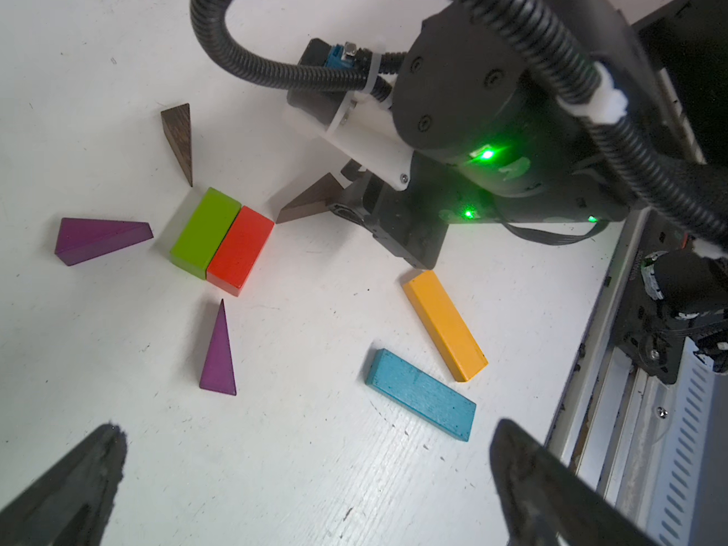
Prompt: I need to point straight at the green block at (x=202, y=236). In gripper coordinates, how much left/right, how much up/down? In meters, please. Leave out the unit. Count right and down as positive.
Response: (-0.082, 0.045)

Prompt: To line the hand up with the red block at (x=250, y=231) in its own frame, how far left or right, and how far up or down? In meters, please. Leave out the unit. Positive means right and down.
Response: (-0.046, 0.047)

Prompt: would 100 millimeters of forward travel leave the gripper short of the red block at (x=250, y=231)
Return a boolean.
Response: true

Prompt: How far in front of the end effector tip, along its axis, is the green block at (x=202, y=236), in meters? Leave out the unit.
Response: 0.191

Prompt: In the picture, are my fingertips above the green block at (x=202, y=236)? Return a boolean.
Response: false

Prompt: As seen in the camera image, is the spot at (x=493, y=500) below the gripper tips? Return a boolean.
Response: true

